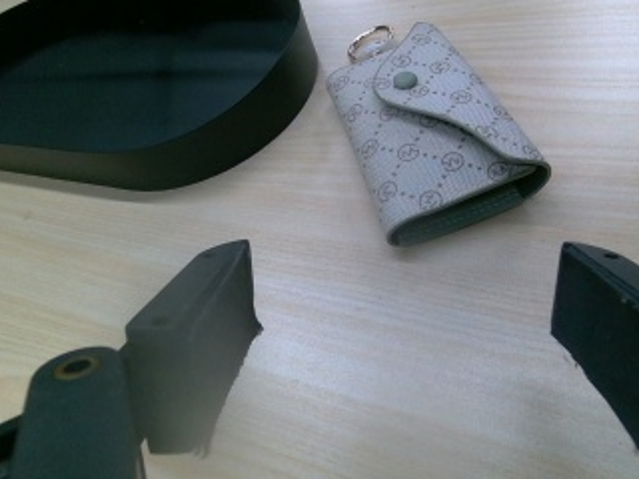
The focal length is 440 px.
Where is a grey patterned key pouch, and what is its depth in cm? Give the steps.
Position in the image: (452, 164)
Edges: (357, 159), (498, 102)
Span in the image = √((498 - 357)² + (159 - 102)²) = 152 px
Physical span ≈ 6.1 cm
Distance = focal length × physical span / span in the image = 440 × 6.1 / 152 = 17.7 cm
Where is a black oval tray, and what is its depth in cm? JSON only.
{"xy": [122, 94], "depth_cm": 28.2}
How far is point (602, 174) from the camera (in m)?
0.172
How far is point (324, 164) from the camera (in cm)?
20.8
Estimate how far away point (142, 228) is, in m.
0.212
